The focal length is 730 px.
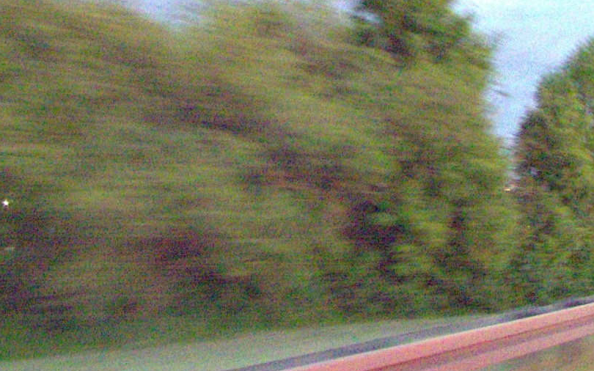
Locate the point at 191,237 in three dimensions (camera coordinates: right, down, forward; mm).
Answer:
(-1994, 935, 13506)

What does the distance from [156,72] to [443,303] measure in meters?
8.98

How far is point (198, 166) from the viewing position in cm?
1305

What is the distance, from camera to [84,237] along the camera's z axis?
1131 centimetres

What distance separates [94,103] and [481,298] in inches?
423

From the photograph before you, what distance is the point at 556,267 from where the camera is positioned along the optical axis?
20.0m

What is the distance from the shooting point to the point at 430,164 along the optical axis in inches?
707

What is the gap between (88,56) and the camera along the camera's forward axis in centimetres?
1190

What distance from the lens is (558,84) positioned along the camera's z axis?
2544 centimetres

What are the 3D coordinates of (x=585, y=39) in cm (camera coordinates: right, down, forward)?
(956, -470, 2651)

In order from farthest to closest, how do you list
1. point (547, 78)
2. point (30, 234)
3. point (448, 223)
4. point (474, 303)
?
point (547, 78) → point (474, 303) → point (448, 223) → point (30, 234)

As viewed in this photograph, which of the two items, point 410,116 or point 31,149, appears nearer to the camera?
point 31,149

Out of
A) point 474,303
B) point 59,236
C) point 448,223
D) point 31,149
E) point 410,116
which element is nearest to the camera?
point 31,149

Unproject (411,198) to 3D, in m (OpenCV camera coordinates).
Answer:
(2.35, 0.27, 15.91)

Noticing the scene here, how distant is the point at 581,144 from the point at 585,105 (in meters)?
1.13

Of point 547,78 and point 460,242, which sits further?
point 547,78

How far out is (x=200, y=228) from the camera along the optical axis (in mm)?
13396

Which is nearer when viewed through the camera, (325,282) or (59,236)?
(59,236)

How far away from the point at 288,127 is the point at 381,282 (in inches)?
195

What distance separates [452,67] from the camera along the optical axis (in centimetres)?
1713

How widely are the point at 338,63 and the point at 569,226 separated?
8.51m

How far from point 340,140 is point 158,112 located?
3442 millimetres

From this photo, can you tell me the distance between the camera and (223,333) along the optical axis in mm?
13881
